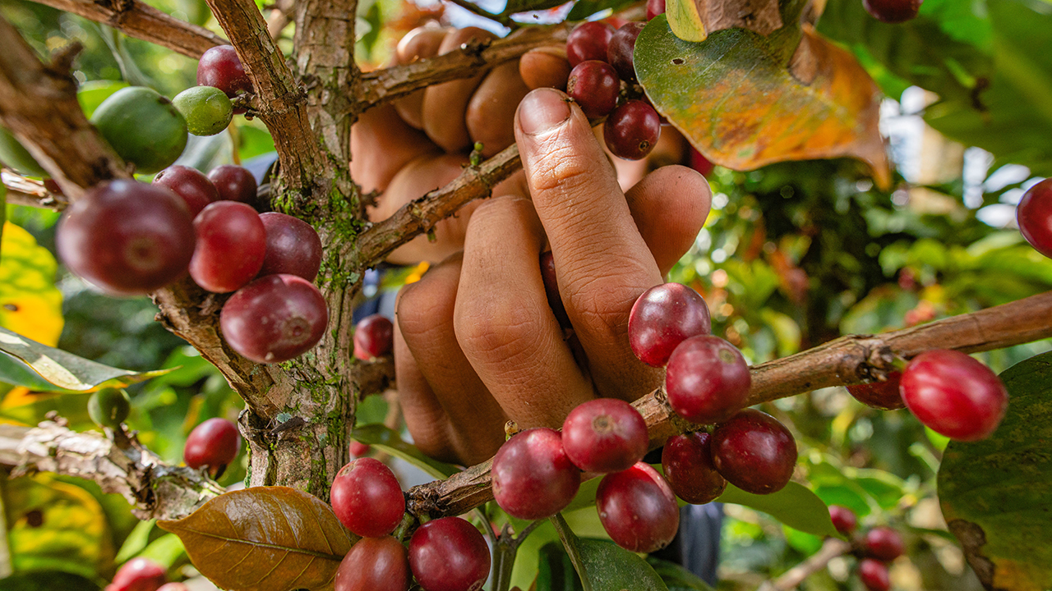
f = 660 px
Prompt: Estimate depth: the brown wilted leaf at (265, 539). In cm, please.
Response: 11.8 centimetres

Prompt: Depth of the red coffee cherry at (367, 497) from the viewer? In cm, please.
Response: 11.3 centimetres

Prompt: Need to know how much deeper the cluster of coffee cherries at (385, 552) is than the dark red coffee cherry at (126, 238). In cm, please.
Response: 3.7 centimetres

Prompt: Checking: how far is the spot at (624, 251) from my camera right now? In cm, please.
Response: 13.6 centimetres

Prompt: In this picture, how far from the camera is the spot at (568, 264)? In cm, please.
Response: 13.8 centimetres

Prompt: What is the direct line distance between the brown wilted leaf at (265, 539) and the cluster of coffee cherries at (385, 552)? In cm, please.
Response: 2.2 centimetres

